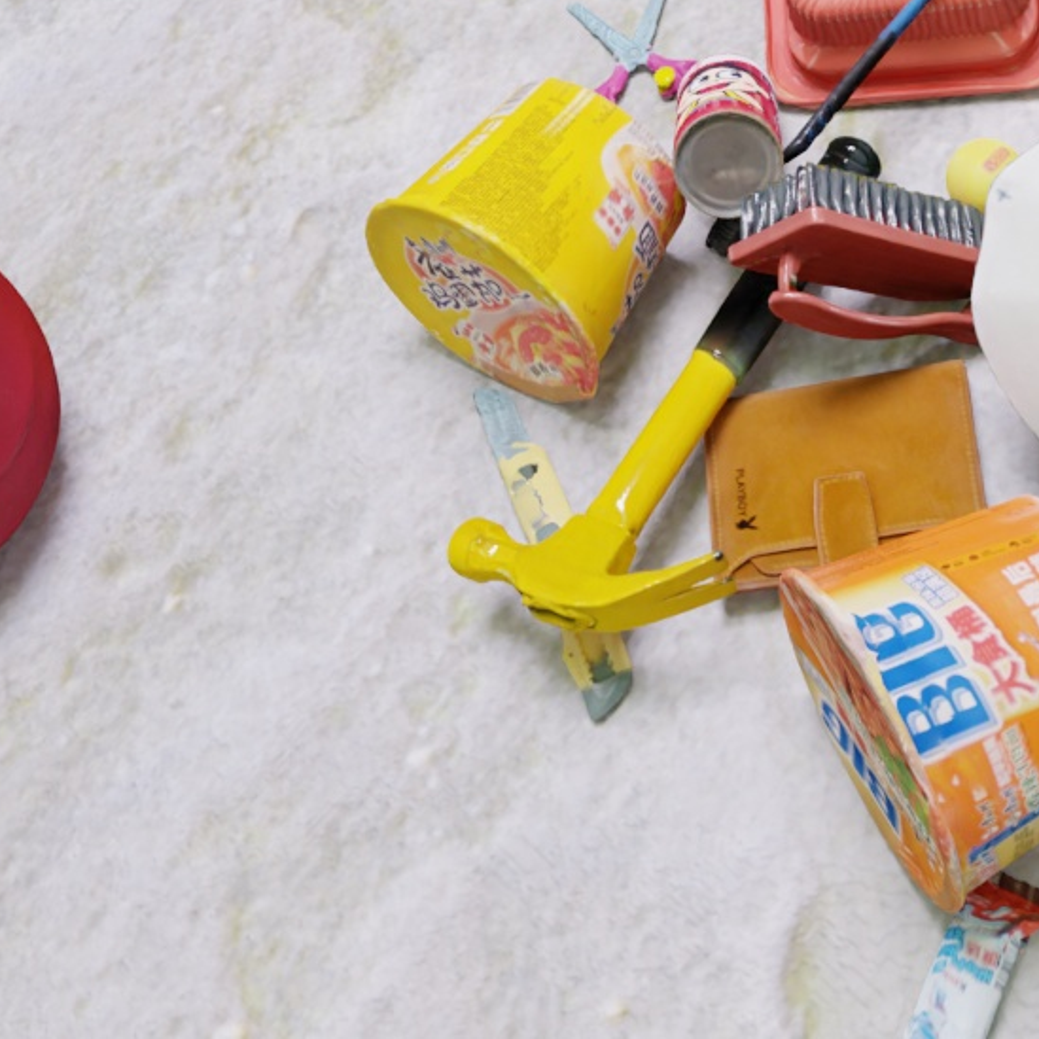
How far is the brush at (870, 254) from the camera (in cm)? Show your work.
Edge pixels: (726, 252), (970, 316)
Physical span across the view ≈ 11.9 cm
Apparent span = √((970 - 726)² + (316 - 252)²) = 252 px
Focal length ≈ 1740 px
Depth = focal length · physical span / apparent span = 1740 · 11.9 / 252 = 82.2 cm
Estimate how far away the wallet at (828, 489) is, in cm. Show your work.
Edge pixels: (708, 502), (980, 457)
Physical span across the view ≈ 13.0 cm
Apparent span = √((980 - 708)² + (502 - 457)²) = 276 px
Depth = focal length · physical span / apparent span = 1740 · 13.0 / 276 = 82.0 cm
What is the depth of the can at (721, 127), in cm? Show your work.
Edge pixels: (727, 56), (727, 218)
Physical span across the view ≈ 8.2 cm
Apparent span = 218 - 56 = 162 px
Depth = focal length · physical span / apparent span = 1740 · 8.2 / 162 = 88.1 cm
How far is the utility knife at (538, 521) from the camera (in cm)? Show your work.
Edge pixels: (488, 385), (617, 708)
Physical span across the view ≈ 17.0 cm
Apparent span = √((617 - 488)² + (708 - 385)²) = 348 px
Depth = focal length · physical span / apparent span = 1740 · 17.0 / 348 = 85.0 cm
